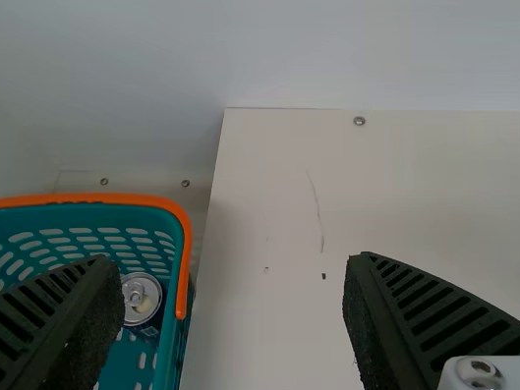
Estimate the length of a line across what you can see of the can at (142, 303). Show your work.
Actual span ~ 6.7 cm
Endpoints: (142, 273), (142, 338)
Apparent span = 338 - 273 = 65 px
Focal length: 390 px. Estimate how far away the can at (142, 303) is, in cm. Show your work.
Distance = focal length * actual span / apparent span = 390 * 6.7 / 65 = 40.2 cm
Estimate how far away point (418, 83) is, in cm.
43.5
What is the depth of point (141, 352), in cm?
49.5
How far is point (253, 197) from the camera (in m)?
0.428
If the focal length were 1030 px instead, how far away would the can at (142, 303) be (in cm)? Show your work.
Distance = focal length * actual span / apparent span = 1030 * 6.7 / 65 = 106.2 cm
